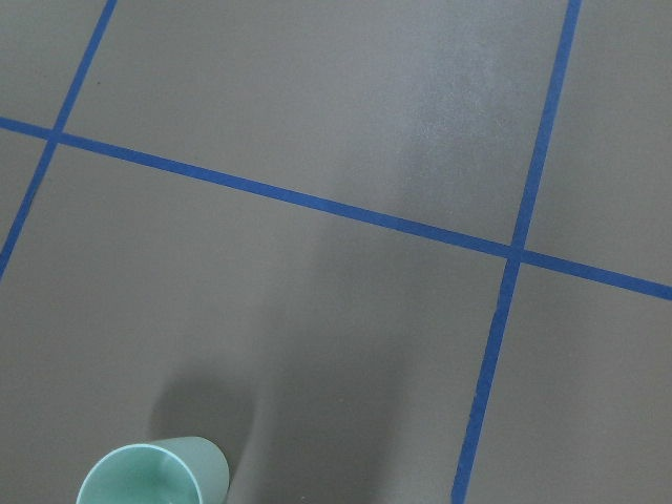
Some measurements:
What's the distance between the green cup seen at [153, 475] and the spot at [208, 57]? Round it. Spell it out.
thirty-four centimetres

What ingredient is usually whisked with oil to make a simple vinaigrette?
Vinegar

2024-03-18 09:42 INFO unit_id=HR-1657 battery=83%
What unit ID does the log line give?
HR-1657

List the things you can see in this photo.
A pale green cup and a grey surface marked with blue lines.

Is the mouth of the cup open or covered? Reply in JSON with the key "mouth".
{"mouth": "open"}

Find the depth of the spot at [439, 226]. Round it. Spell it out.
thirty-eight centimetres

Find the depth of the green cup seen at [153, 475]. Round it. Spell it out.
thirty-five centimetres

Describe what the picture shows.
A pale green cup, partly cut off by the bottom edge, is on a plain grey surface crossed by straight blue lines.

